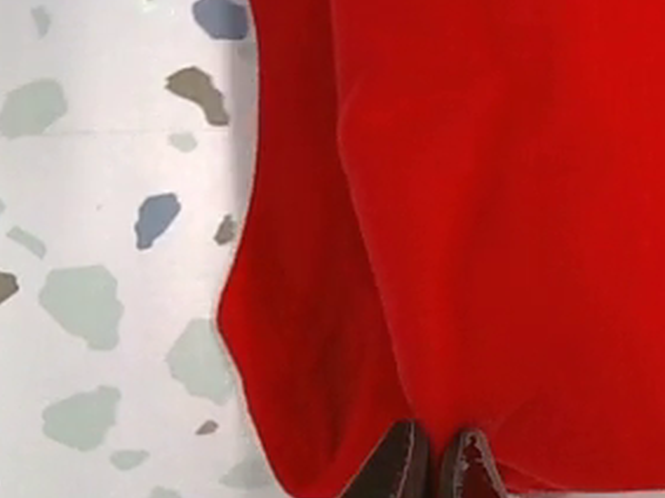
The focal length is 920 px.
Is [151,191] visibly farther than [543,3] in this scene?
Yes

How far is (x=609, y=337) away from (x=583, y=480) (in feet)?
0.105

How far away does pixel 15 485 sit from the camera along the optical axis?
0.773ft

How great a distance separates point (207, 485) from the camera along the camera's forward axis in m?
0.234

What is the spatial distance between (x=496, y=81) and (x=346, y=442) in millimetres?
88

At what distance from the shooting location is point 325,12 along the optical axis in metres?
0.245

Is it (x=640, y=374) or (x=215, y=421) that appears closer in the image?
(x=640, y=374)

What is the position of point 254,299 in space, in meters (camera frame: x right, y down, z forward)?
(-0.019, 0.013, 0.237)

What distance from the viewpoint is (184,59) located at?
0.253 m

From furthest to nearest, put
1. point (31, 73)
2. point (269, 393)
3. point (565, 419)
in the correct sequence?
1. point (31, 73)
2. point (269, 393)
3. point (565, 419)

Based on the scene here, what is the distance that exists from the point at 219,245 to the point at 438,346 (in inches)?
3.59

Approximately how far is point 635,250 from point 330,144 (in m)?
0.082

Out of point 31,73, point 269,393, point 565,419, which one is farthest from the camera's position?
point 31,73

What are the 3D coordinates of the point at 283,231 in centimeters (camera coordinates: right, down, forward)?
(-1.2, -0.4, 23.6)

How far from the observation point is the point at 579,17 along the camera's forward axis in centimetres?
20.1

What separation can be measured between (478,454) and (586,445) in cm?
7.2

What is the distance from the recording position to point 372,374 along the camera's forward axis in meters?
0.204

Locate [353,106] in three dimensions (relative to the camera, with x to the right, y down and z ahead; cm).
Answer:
(0.5, -2.7, 18.1)

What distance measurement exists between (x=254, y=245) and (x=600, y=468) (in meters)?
0.103

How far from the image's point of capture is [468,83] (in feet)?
0.626

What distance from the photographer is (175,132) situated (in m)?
0.250

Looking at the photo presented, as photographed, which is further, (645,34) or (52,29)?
(52,29)

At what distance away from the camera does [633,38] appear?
0.663 feet
